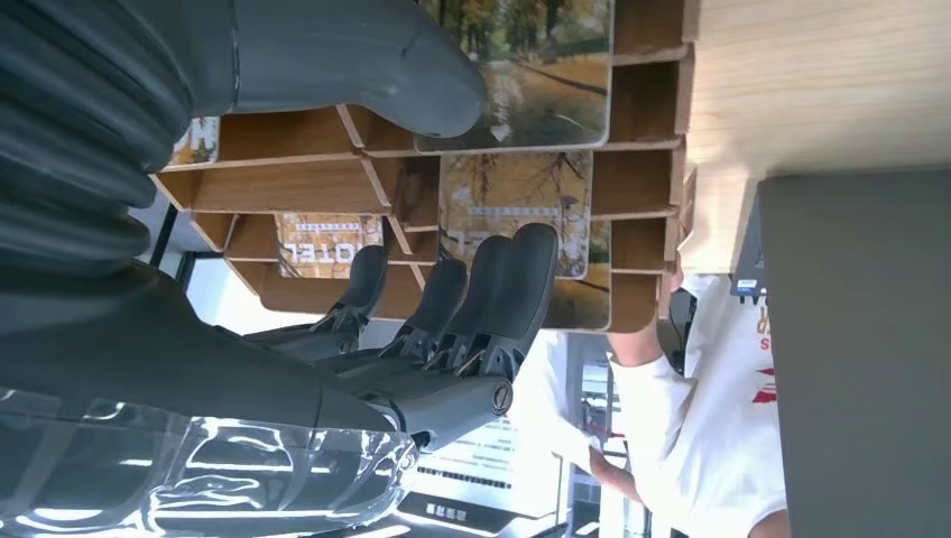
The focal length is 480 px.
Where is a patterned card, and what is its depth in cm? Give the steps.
Pixel: (506, 191)
Edges: (439, 208), (588, 215)
Size in pixels = √((588 − 439)² + (215 − 208)²) = 149 px
True size ≈ 5.2 cm
Distance from the camera = focal length × true size ÷ size in pixels = 480 × 5.2 ÷ 149 = 16.8 cm
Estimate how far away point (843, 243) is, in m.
0.269
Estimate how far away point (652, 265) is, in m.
0.170
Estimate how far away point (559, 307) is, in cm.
17.3
